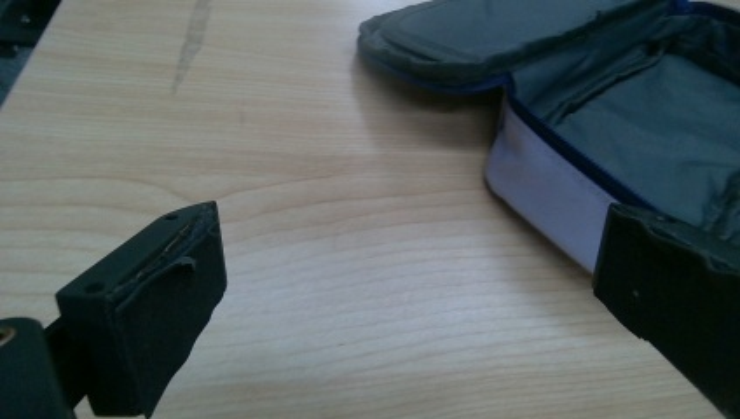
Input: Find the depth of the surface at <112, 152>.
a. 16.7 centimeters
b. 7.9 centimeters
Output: a. 16.7 centimeters
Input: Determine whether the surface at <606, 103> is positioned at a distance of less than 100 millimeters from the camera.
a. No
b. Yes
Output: a. No
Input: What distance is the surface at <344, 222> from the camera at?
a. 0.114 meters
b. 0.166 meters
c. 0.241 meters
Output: b. 0.166 meters
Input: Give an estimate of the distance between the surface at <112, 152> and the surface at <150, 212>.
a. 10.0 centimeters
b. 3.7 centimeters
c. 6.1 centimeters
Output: b. 3.7 centimeters
